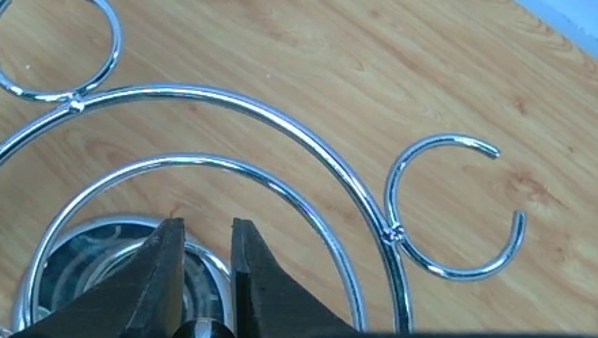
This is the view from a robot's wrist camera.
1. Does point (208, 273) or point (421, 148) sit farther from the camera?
Point (421, 148) lies farther out.
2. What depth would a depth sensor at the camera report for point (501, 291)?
About 47.9 centimetres from the camera.
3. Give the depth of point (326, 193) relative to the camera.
The depth is 45.4 centimetres.
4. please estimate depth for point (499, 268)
Close to 47.4 centimetres.
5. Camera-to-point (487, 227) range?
48.9 centimetres.
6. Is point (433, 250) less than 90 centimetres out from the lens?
Yes.
